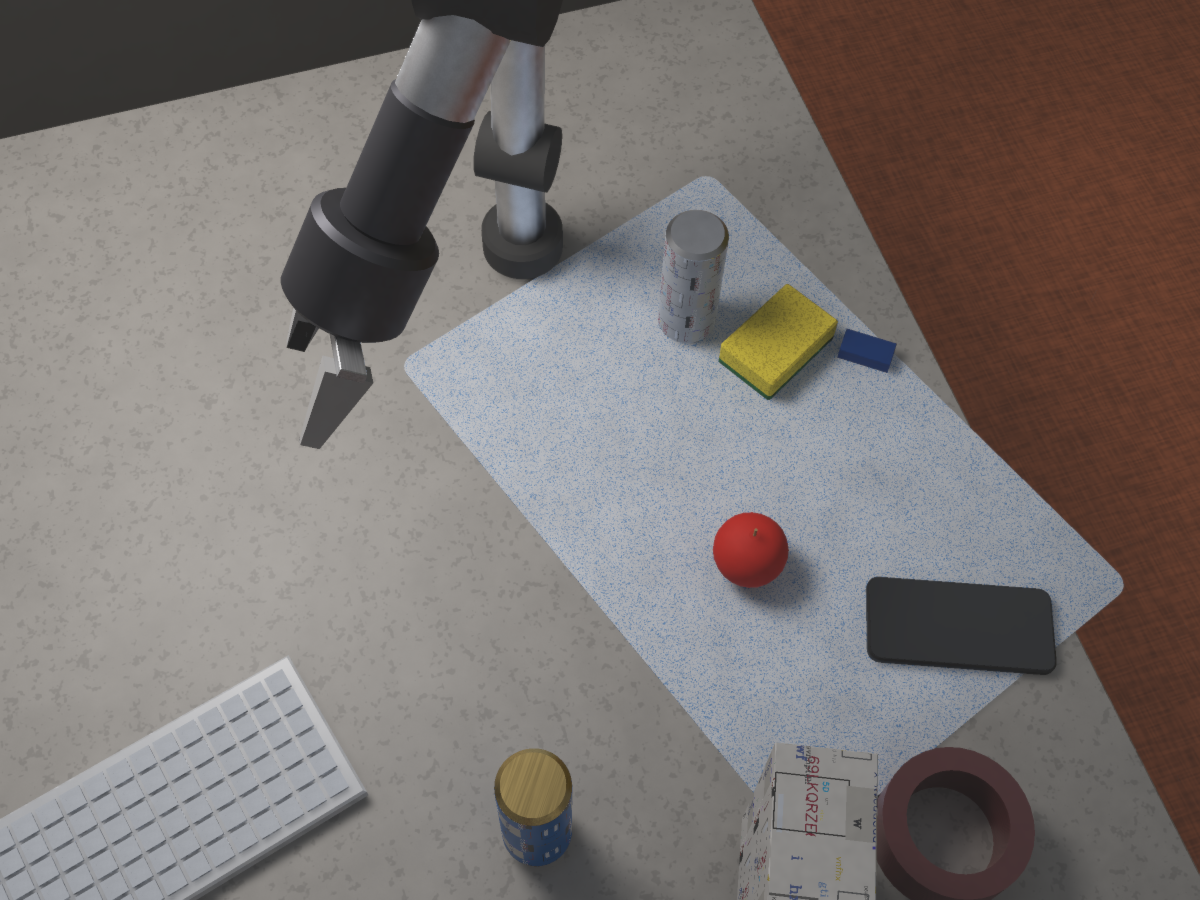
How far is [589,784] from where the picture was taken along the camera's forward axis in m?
1.095

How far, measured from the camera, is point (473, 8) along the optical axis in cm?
66.9

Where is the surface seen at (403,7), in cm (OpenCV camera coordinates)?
(-19.5, -43.9, 140.5)

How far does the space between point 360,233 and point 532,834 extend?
1.471ft

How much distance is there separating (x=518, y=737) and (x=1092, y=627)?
0.990m

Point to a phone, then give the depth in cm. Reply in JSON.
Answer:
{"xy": [960, 625], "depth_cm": 115.3}

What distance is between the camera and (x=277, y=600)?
116.3 cm

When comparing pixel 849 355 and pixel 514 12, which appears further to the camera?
pixel 849 355

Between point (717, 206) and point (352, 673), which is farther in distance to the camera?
point (717, 206)

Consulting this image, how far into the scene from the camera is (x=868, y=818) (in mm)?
884

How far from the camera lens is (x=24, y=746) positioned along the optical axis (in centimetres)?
110.1

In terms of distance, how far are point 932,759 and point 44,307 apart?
87.1 cm

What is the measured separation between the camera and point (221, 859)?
41.19 inches

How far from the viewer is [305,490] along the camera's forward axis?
1211mm

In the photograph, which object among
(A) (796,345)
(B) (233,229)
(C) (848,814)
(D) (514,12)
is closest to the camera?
(D) (514,12)

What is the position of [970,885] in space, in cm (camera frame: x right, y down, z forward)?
(26.6, 31.2, 101.6)

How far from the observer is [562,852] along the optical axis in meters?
1.058

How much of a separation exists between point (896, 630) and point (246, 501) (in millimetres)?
554
